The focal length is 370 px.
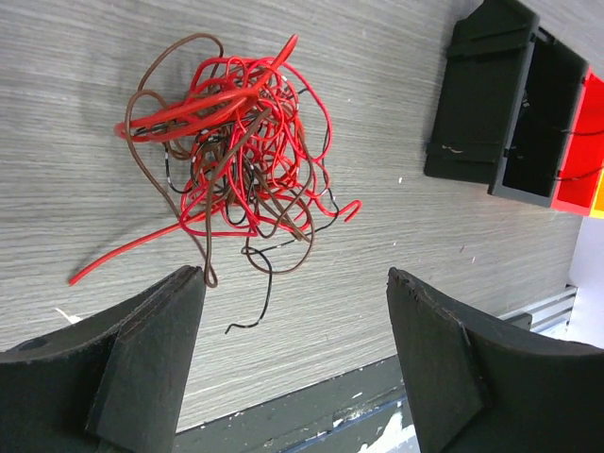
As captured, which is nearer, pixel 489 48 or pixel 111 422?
pixel 111 422

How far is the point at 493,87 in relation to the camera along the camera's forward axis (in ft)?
1.006

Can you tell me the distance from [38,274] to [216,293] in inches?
4.14

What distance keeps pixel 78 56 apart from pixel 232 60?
77 millimetres

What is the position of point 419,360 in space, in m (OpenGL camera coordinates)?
(0.034, -0.039, -0.108)

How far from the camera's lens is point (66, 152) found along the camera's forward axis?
190 millimetres

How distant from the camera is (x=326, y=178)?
0.290m

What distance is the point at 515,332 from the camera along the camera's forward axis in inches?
3.17

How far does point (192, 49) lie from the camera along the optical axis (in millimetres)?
215

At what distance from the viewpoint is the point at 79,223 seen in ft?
0.659

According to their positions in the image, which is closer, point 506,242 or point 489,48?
point 489,48

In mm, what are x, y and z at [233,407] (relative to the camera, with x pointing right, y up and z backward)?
(-55, -141, -291)

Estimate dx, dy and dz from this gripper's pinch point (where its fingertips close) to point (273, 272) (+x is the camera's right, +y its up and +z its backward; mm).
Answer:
(-19, -15, -133)

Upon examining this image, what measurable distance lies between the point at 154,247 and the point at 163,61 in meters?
0.109

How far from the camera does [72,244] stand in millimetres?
201

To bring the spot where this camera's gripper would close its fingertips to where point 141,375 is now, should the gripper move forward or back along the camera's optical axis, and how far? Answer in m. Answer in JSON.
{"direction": "back", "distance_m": 0.061}

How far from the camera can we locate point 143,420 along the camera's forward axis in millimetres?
90

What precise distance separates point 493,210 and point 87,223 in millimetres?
440

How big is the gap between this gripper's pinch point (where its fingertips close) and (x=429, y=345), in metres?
0.063

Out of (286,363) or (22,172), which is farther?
(286,363)

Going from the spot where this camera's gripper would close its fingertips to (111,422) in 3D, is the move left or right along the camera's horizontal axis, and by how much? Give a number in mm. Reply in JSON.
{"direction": "left", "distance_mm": 36}

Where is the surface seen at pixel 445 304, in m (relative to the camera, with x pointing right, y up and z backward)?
(0.039, -0.021, -0.100)

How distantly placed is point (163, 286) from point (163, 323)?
0.61 inches

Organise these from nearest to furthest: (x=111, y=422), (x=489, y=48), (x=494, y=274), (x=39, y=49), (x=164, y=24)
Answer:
(x=111, y=422), (x=39, y=49), (x=164, y=24), (x=489, y=48), (x=494, y=274)

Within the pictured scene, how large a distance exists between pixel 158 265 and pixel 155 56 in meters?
0.122

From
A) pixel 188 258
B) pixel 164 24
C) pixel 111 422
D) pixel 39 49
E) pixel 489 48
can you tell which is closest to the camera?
pixel 111 422

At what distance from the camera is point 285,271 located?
28.9 cm
